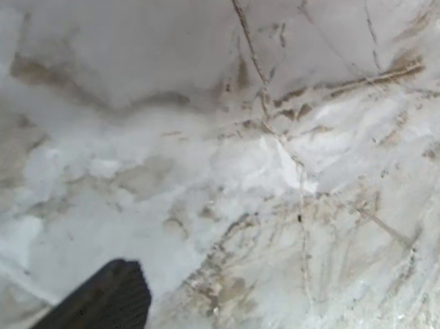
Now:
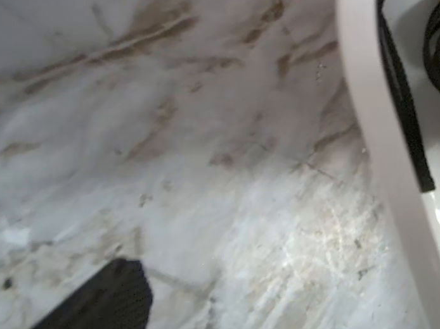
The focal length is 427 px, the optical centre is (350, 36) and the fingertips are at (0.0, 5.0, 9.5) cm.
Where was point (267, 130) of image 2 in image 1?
out of view
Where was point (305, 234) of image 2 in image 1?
out of view
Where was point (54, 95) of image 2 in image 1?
[345, 100]
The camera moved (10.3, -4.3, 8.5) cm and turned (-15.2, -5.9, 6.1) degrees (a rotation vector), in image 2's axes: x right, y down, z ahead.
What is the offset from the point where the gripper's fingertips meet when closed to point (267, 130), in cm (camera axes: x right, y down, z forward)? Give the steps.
Same point in image 1: out of view, so can't triangulate
Depth by eye ≈ 13.2 cm
Right of the camera ≈ -2.6 cm
Down from the camera ≈ 2.7 cm
From the fingertips = (right, down, depth) - fingertips = (-2.6, 2.7, 13.2) - (0.0, 5.0, 9.5) = (-2.6, -2.3, 3.7) cm
If I closed now, would that point be between the fingertips? no
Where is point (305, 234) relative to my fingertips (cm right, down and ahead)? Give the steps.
Same point in image 1: out of view, so can't triangulate
Depth by eye ≈ 13.7 cm
Right of the camera ≈ -1.5 cm
Down from the camera ≈ 6.0 cm
From the fingertips = (right, down, depth) - fingertips = (-1.5, 6.0, 13.7) - (0.0, 5.0, 9.5) = (-1.5, 1.0, 4.2) cm
If I closed now, would that point be between the fingertips? no
